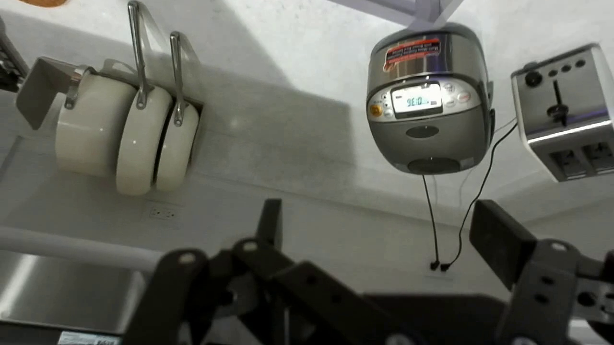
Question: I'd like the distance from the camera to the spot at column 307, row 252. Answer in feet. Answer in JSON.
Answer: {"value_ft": 3.6}

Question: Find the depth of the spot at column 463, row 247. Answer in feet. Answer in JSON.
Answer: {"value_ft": 4.2}

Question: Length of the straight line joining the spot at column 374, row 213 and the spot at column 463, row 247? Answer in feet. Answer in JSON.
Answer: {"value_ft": 1.2}

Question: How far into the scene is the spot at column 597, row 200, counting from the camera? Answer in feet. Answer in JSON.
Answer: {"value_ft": 3.7}

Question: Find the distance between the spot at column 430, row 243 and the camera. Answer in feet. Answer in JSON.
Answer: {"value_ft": 4.1}

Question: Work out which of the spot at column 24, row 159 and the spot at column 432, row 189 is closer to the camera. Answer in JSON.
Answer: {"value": "spot at column 24, row 159"}

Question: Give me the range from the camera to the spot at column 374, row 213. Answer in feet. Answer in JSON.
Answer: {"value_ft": 4.1}

